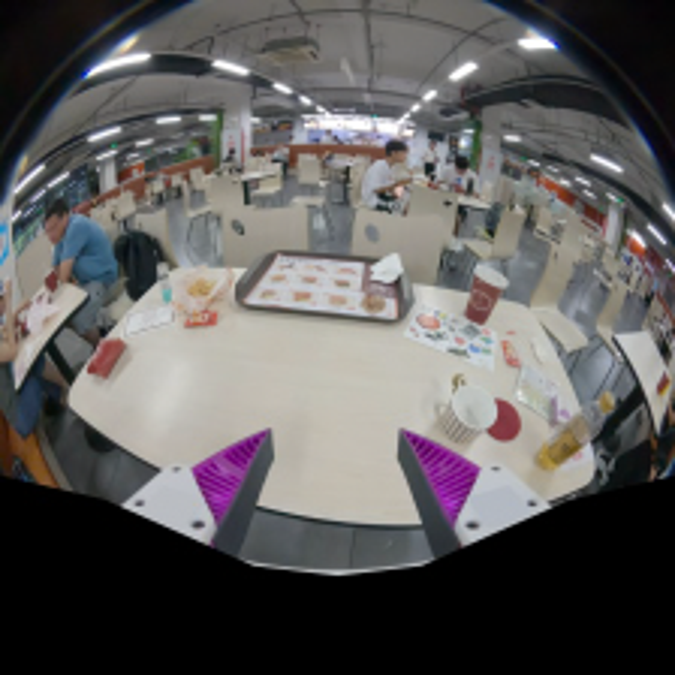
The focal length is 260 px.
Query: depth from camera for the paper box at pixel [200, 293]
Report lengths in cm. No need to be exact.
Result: 55 centimetres.
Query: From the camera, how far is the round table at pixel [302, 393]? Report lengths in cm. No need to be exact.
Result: Close to 42 centimetres.
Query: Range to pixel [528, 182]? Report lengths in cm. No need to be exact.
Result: Its depth is about 456 centimetres.
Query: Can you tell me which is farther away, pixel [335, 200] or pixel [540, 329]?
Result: The more distant is pixel [335, 200].
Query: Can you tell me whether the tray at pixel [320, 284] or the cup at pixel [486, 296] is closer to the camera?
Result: The cup is nearer the lens.
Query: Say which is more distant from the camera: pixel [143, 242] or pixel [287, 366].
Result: Pixel [143, 242].
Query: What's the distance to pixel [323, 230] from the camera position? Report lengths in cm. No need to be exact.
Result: Pixel [323, 230] sits about 304 centimetres away.
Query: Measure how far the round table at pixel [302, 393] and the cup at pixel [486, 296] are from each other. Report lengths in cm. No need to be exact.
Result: approx 44 centimetres
